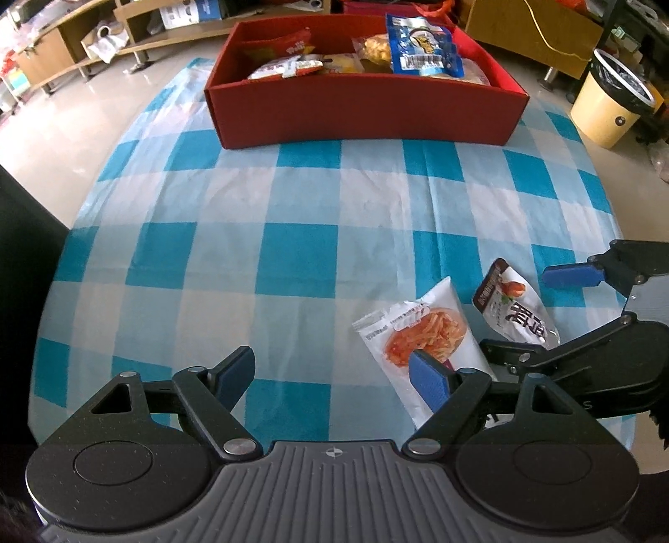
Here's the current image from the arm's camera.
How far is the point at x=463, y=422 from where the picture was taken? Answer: approximately 0.068 m
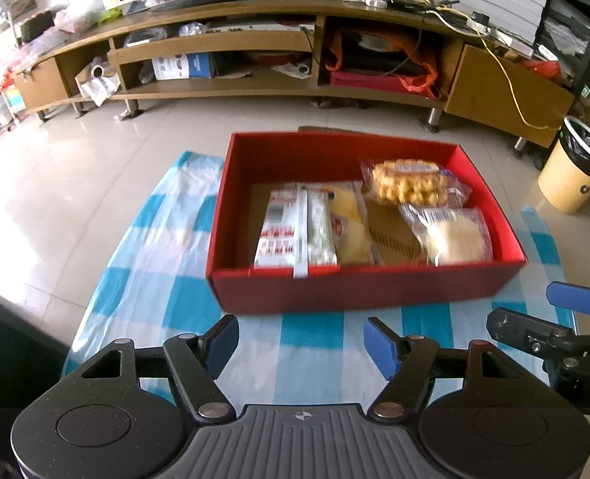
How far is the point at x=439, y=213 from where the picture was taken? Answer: approximately 0.258 m
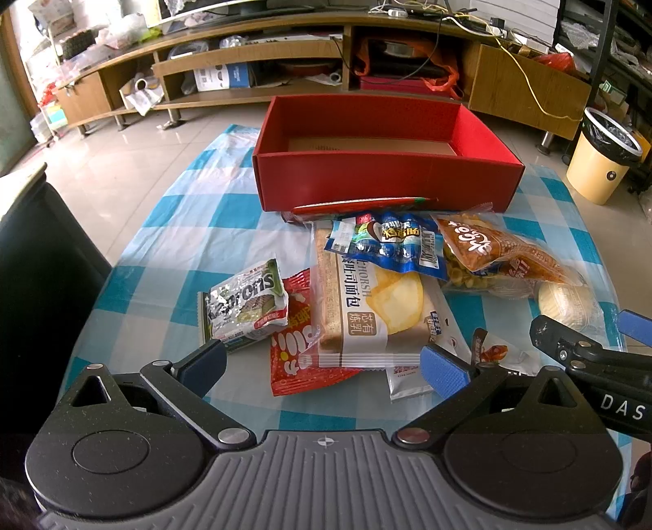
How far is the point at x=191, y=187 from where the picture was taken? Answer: approximately 0.351 m
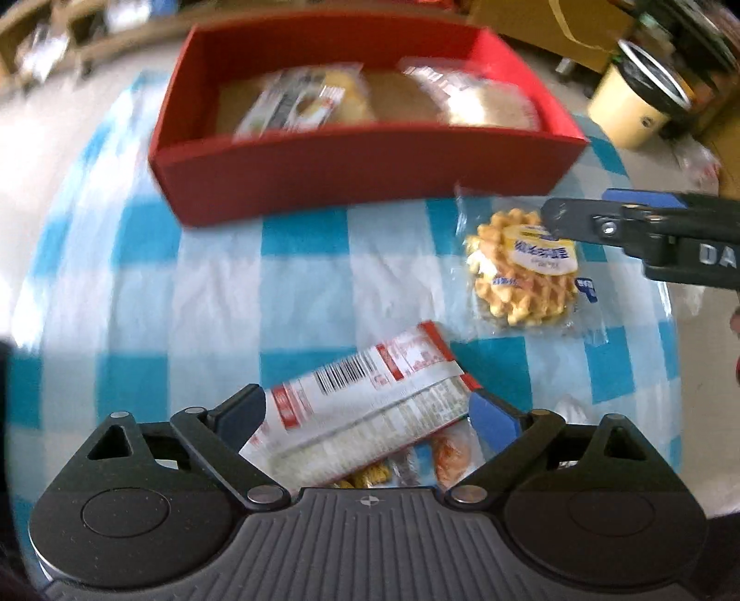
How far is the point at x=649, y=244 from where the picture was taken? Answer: approximately 0.084 m
